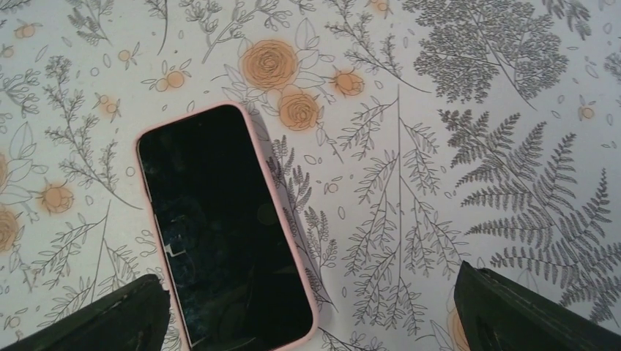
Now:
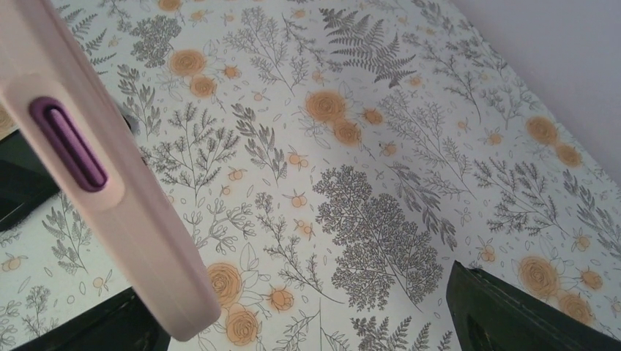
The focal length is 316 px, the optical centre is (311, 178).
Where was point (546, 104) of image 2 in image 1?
out of view
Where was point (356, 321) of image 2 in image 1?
[445, 113]
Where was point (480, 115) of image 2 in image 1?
out of view
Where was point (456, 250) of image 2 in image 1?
[589, 39]
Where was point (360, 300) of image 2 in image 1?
[452, 91]
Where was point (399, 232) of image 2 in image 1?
[507, 15]
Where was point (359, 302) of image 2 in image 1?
[450, 92]
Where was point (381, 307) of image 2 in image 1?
[480, 100]
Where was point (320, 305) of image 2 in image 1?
[398, 92]
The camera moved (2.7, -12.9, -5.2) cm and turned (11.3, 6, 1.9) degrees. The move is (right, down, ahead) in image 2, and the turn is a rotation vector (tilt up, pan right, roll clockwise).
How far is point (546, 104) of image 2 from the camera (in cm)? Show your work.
In image 1: out of view, so can't triangulate
Depth by eye ≈ 40.3 cm
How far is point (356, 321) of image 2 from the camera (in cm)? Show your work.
In image 1: (445, 113)
Lens distortion: small
With the camera's turn undone = (445, 113) rotated by (-11.3, -6, -1.9) degrees = (404, 174)
Parallax in y = 174 − 321 = -147 px
Pixels from centre = 174 − 178 = -4 px
Depth = (focal length × move down − pixels from centre × move ahead) / parallax = (316 × (-12.9) − (-4) × (-5.2)) / (-147) = (-4076.4 − 20.8) / (-147) = -4097.2 / (-147) = 27.9 cm
